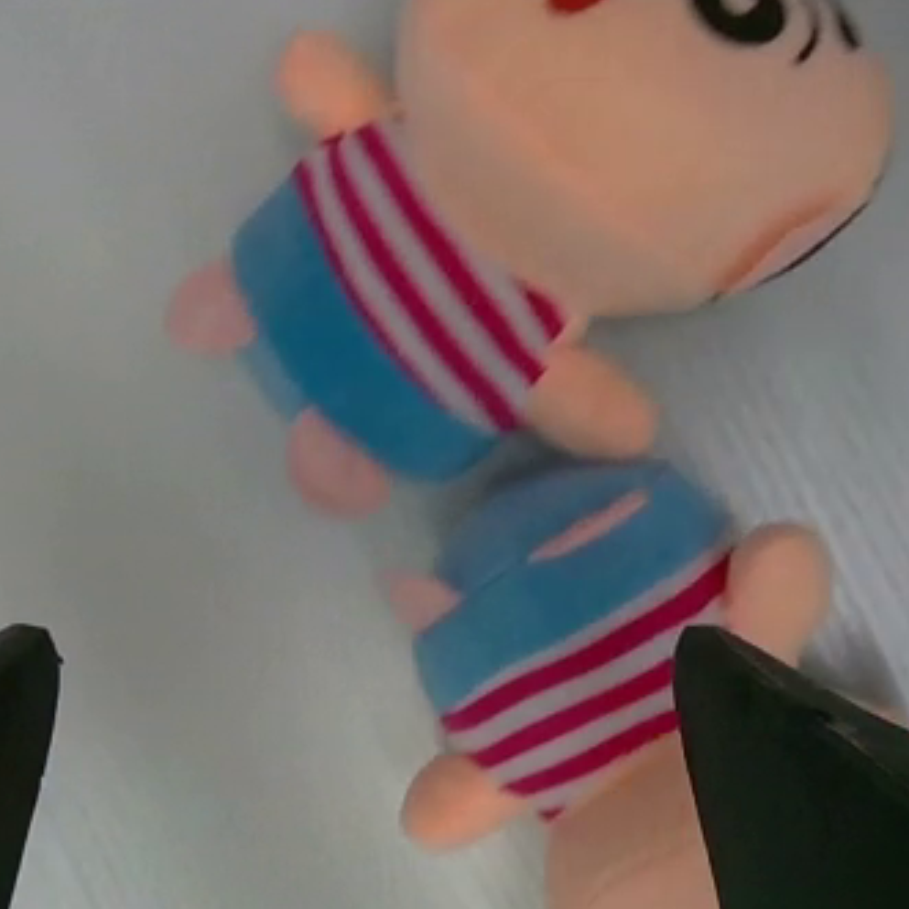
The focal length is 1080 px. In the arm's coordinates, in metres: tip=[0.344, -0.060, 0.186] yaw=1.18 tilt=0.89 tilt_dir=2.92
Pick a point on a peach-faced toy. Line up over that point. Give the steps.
Peach-faced toy: pixel (550, 613)
Going straight down, the gripper lands at: (466, 583)
Error right in the image: about 0.022 m
Error up in the image: about -0.006 m
Image right, in the arm's axes = (cos(yaw), sin(yaw)) = (cos(1.18), sin(1.18)) = (0.381, 0.925)
Image up, in the arm's axes = (-sin(yaw), cos(yaw)) = (-0.925, 0.381)
Move = error right * image right + error up * image up = 0.022 * (0.381, 0.925) + (-0.006) * (-0.925, 0.381) = (0.014, 0.018) m
Target = tip + move = (0.344, -0.060) + (0.014, 0.018) = (0.358, -0.042) m
Distance to move = sqrt(0.014^2 + 0.018^2) = 0.023 m
Lined up before the move (within 0.02 m)? 0.023 >= 0.02, so no
